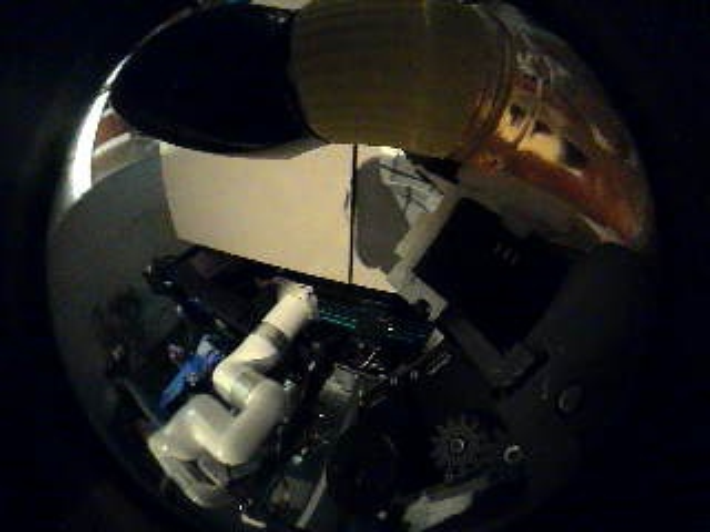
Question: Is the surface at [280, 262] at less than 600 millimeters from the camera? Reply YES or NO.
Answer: YES

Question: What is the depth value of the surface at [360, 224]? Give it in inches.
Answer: ~10.6 inches

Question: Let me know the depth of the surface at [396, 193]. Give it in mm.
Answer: ~221 millimeters

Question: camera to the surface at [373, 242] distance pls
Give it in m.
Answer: ~0.277 meters

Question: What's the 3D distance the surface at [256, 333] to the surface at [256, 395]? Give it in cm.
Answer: ~15.1 centimeters

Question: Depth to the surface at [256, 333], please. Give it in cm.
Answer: ~34.3 centimeters

